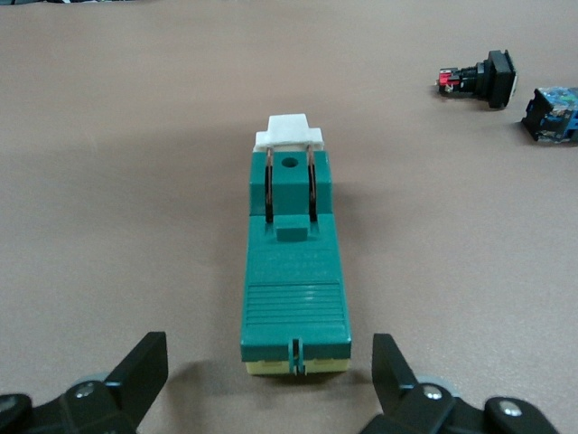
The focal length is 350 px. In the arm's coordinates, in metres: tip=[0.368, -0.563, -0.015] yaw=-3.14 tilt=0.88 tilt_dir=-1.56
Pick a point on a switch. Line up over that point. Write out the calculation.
Switch: pixel (293, 271)
Going straight down, the gripper lands at: (269, 353)
Error right in the image ~ 0.011 m
Error up in the image ~ 0.021 m
Image right, in the arm's axes = (cos(yaw), sin(yaw)) = (cos(-3.14), sin(-3.14)) = (-1.000, -0.002)
Image up, in the arm's axes = (-sin(yaw), cos(yaw)) = (0.002, -1.000)
Move = error right * image right + error up * image up = 0.011 * (-1.000, -0.002) + 0.021 * (0.002, -1.000) = (-0.011, -0.021) m
New position = tip + move = (0.368, -0.563) + (-0.011, -0.021) = (0.357, -0.584) m
Length of the move = sqrt((-0.011)**2 + (-0.021)**2) = 0.024 m
Lined up before the move (within 0.02 m)? 0.024 >= 0.02, so no
